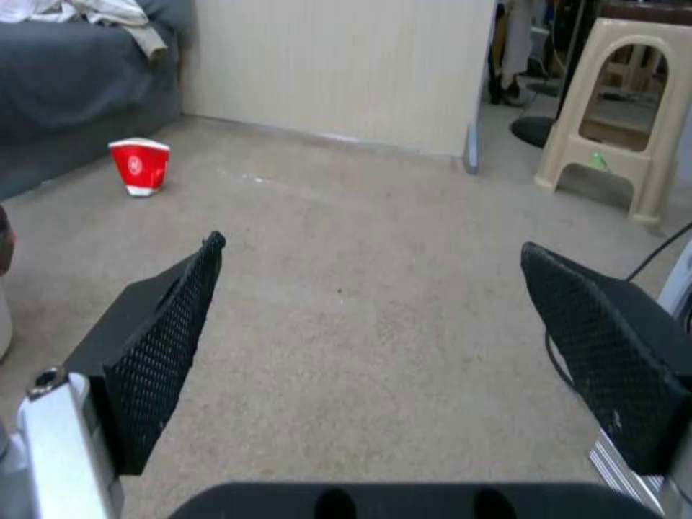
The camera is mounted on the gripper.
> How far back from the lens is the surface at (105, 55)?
1.015 m or so.
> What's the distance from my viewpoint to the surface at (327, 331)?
About 0.618 m from the camera.
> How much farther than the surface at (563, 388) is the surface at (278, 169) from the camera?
About 0.587 m.
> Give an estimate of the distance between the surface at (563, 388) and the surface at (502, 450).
Approximately 0.166 m.
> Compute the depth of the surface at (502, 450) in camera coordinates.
Somewhere near 0.470 m.
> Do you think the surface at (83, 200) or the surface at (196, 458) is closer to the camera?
The nearer one is the surface at (196, 458).
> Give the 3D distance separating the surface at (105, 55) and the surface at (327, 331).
They're about 0.951 m apart.
